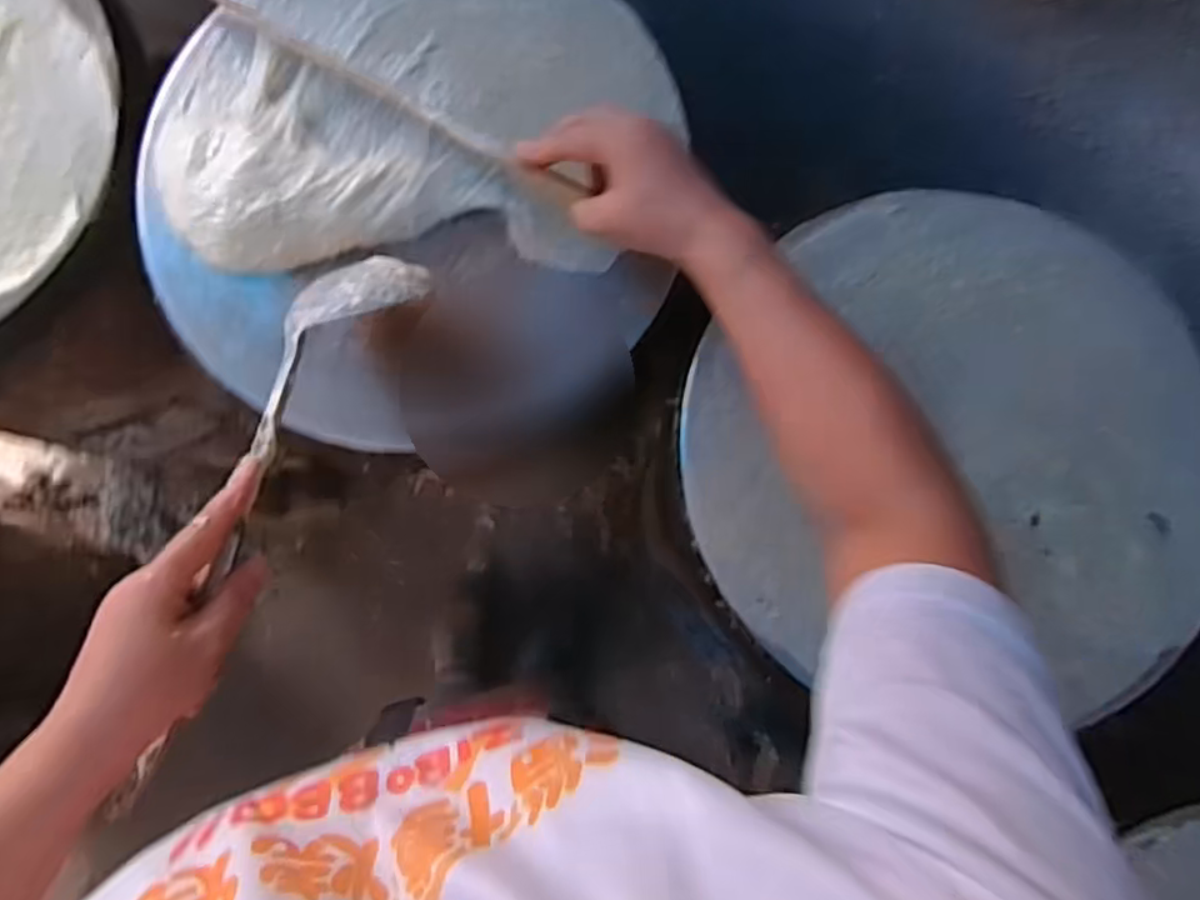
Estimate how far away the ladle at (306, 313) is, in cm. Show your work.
Endpoints: (423, 267), (195, 594)
Real size ≈ 22.3 cm
Size in the image = √((423 − 195)² + (594 − 267)²) = 399 px
Focal length ≈ 790 px
Depth = focal length × real size ÷ size in the image = 790 × 22.3 ÷ 399 = 44.2 cm
